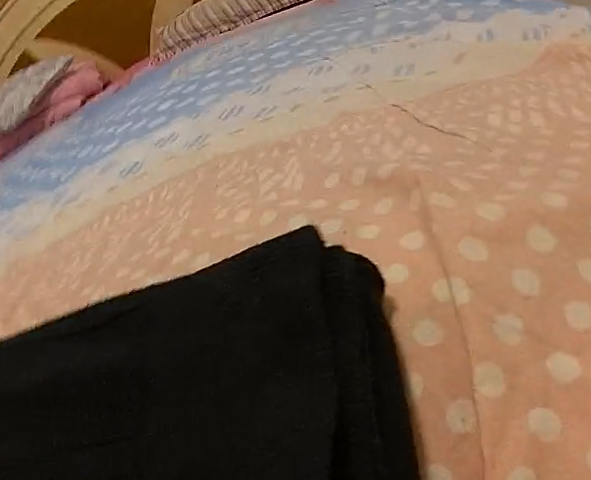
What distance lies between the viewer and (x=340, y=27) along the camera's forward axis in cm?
70.3

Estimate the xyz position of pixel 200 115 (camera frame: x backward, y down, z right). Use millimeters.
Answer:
(-499, -130, -94)

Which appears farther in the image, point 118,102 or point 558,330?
point 118,102

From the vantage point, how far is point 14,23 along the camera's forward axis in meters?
1.584

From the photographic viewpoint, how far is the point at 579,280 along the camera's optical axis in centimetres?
14.4

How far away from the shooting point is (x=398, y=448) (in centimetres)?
11.6

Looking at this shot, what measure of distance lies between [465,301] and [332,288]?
43 millimetres

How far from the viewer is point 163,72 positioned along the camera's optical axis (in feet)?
3.456

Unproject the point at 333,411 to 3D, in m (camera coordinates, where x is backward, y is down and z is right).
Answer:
(-0.120, 0.043, 0.010)

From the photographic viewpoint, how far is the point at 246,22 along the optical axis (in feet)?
4.606

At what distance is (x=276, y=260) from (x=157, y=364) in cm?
5.4

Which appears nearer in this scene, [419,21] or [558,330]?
[558,330]

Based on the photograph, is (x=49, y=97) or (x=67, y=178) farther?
(x=49, y=97)

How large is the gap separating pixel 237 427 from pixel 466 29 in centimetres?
47.6

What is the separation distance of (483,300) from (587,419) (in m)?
0.054

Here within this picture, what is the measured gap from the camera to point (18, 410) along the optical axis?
156 millimetres

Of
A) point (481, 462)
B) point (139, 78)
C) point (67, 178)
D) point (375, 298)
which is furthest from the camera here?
point (139, 78)

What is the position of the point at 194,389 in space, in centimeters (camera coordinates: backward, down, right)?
(-14.3, 4.4, -3.0)

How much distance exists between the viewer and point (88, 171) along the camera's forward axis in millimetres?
495

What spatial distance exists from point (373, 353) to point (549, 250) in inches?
2.94

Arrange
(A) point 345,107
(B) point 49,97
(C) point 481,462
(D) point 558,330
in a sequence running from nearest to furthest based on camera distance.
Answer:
(C) point 481,462 < (D) point 558,330 < (A) point 345,107 < (B) point 49,97

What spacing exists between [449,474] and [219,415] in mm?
64

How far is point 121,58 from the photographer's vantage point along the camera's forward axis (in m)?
1.710
